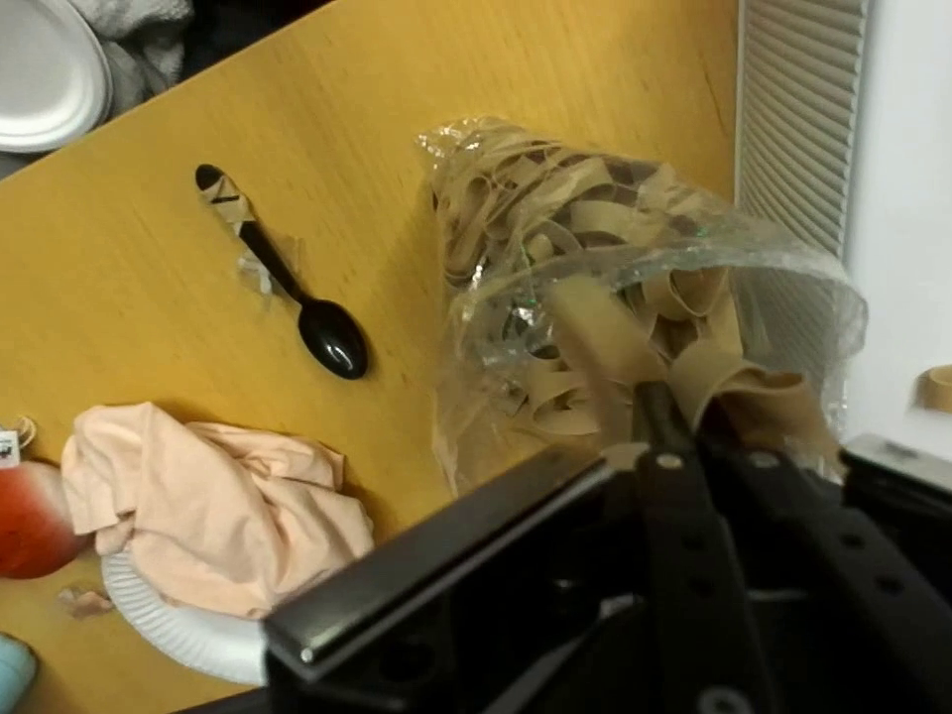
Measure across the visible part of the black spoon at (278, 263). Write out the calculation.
True size ≈ 15.8 cm
Endpoints: (203, 164), (363, 377)
Size in the image = √((363 − 203)² + (377 − 164)²) = 266 px
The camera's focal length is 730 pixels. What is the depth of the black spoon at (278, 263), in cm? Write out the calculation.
Distance from the camera = focal length × true size ÷ size in the image = 730 × 15.8 ÷ 266 = 43.4 cm
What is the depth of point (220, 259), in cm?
45.5
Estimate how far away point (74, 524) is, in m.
0.497
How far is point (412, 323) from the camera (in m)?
0.472
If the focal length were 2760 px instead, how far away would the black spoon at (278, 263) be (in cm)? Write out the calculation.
Distance from the camera = focal length × true size ÷ size in the image = 2760 × 15.8 ÷ 266 = 163.9 cm
